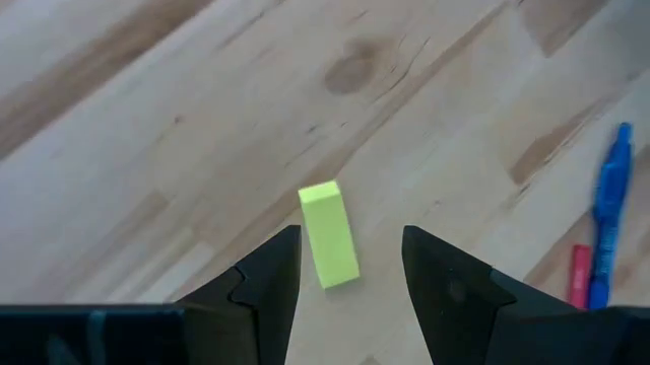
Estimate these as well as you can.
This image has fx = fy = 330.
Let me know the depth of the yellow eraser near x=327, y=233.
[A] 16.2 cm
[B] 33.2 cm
A
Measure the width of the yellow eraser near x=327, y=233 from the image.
2.1 cm
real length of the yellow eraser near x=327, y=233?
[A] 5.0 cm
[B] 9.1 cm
A
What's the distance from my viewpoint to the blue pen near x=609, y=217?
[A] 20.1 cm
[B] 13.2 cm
A
